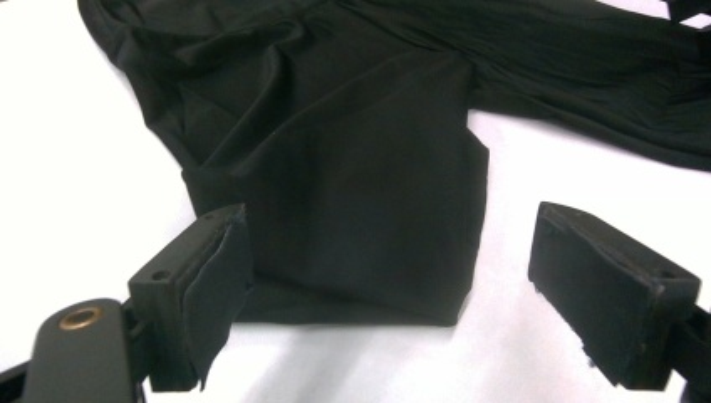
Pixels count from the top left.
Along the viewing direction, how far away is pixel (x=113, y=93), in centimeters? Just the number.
22.3
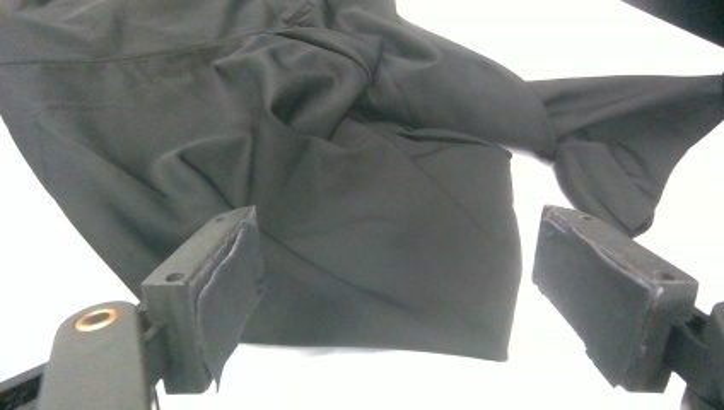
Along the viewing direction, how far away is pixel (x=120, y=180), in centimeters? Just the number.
17.8
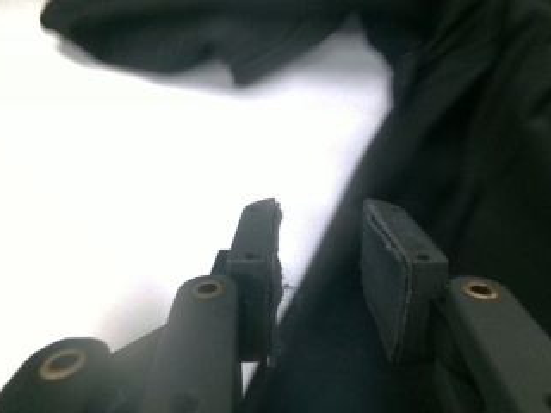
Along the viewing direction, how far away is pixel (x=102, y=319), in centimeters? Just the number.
12.8
